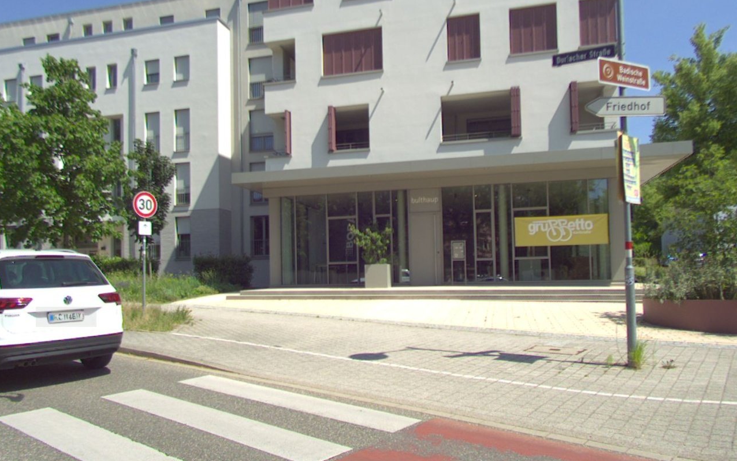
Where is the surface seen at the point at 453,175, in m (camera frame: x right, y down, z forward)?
(2.98, -1.88, 20.82)

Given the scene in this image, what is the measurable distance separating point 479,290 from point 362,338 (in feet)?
27.0

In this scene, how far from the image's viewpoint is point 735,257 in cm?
1106

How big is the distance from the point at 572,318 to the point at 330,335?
567 cm

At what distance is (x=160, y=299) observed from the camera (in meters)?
19.1

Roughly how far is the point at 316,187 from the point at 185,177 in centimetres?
1192

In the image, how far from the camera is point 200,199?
30.3 metres

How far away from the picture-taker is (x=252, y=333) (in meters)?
11.3

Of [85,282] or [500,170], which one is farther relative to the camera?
[500,170]

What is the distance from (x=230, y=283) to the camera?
25.4 metres

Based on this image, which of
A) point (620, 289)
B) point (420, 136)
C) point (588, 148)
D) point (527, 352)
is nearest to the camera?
point (527, 352)

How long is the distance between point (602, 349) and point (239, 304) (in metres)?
11.9

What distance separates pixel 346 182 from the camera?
21633 millimetres

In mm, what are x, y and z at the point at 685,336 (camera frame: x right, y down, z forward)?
(5463, 1780, 10180)

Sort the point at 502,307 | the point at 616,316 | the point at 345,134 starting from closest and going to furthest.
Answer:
the point at 616,316 → the point at 502,307 → the point at 345,134

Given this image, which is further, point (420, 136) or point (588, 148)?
point (420, 136)

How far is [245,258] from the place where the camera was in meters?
26.0

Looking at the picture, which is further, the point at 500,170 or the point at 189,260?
the point at 189,260

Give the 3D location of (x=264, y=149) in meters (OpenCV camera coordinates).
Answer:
(-5.69, -4.26, 31.34)

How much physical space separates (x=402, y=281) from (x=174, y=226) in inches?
596

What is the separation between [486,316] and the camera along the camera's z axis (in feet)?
44.6

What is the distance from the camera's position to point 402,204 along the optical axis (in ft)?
70.2

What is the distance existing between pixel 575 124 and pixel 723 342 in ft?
38.4
